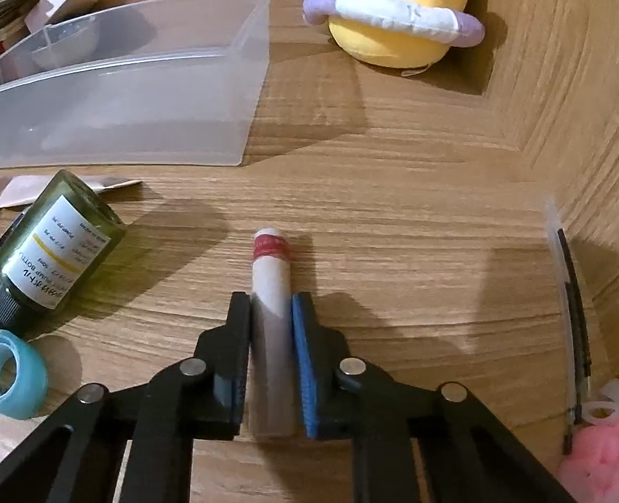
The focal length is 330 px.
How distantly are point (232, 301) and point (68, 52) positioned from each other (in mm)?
339

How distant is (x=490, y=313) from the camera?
0.14m

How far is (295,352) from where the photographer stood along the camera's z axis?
0.363 feet

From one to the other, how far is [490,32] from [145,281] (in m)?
0.32

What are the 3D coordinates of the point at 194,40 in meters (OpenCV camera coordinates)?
(-0.101, -0.193, 0.245)

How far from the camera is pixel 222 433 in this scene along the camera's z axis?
6.7 cm

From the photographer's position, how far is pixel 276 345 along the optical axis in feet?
0.36

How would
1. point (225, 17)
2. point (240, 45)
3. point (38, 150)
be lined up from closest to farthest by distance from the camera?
point (240, 45) < point (38, 150) < point (225, 17)

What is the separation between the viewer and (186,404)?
67 millimetres

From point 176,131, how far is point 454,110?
0.696 feet

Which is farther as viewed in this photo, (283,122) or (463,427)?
(283,122)

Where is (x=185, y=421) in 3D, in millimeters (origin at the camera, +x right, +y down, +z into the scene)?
(-26, 39, 63)

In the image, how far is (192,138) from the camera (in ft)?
0.54

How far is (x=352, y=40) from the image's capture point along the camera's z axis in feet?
0.75

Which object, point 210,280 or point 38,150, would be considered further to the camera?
point 38,150

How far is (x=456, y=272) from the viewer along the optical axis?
14.8 centimetres

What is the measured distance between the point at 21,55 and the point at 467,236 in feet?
1.32

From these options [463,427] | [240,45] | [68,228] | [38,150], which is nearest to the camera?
[463,427]

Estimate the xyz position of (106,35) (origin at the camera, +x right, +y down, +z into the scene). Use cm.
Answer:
(-19.2, -20.9, 22.6)

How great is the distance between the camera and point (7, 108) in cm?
13.0

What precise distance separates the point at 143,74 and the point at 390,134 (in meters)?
0.16

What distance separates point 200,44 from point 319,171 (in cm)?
18.9

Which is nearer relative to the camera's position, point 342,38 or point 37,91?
point 37,91
